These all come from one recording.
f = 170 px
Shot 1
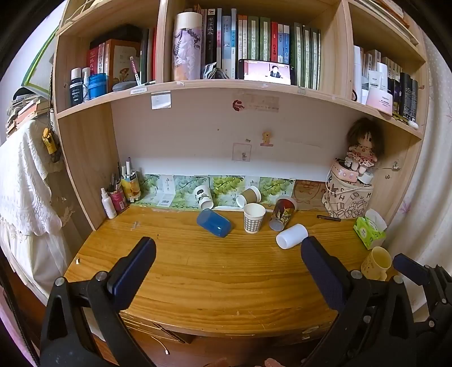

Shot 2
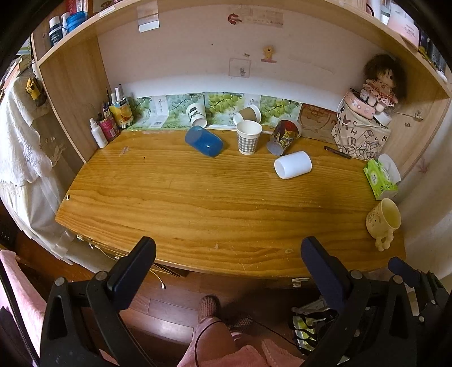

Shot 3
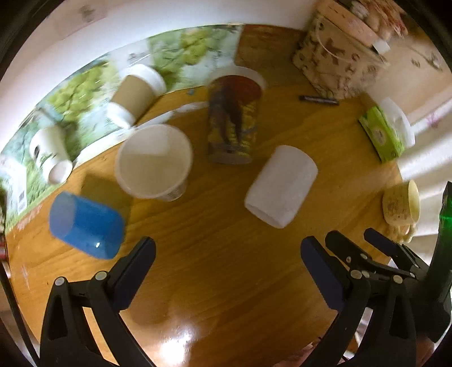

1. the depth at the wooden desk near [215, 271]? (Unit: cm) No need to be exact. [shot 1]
about 43cm
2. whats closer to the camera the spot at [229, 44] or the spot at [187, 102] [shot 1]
the spot at [229, 44]
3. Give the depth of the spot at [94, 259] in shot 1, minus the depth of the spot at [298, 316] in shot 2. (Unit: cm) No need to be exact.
-27cm
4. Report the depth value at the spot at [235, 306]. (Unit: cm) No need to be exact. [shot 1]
about 34cm
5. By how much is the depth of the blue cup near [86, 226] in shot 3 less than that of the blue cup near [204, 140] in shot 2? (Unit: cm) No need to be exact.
32cm
